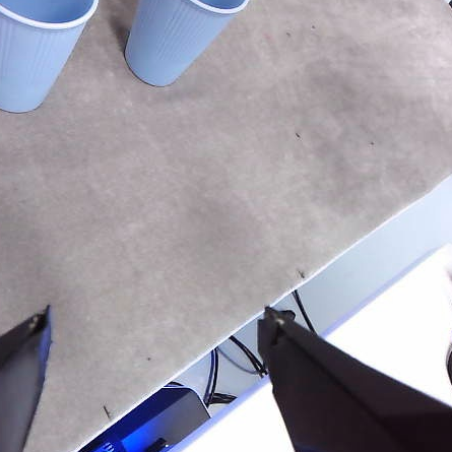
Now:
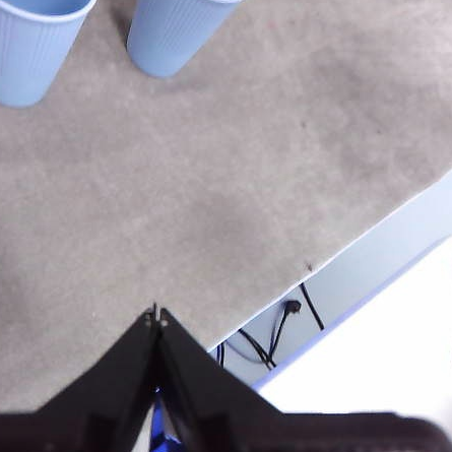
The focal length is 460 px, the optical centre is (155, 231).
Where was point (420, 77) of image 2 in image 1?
[412, 90]
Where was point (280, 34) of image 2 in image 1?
[276, 45]
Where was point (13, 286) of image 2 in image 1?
[9, 289]
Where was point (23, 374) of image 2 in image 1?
hidden
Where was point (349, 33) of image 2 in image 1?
[344, 45]
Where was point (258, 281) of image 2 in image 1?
[251, 288]
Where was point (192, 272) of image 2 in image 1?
[186, 278]
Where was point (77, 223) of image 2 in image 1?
[73, 228]
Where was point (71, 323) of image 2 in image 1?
[66, 326]
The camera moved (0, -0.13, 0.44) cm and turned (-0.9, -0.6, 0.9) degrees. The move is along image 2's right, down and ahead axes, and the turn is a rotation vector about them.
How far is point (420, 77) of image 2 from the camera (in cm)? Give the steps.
In image 1: (412, 90)
Lens distortion: small
Without the rotation = (412, 90) rotated by (0.9, 0.6, -0.9) degrees = (417, 77)
Shift in x = 417 - 420 = -3 px, too small to triangulate
Estimated depth ≈ 61.6 cm
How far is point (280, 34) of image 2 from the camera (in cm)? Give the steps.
In image 1: (276, 45)
Lens distortion: small
Without the rotation = (276, 45) rotated by (0.9, 0.6, -0.9) degrees = (279, 34)
Shift in x = 279 - 280 = -1 px, too small to triangulate
Estimated depth ≈ 53.3 cm
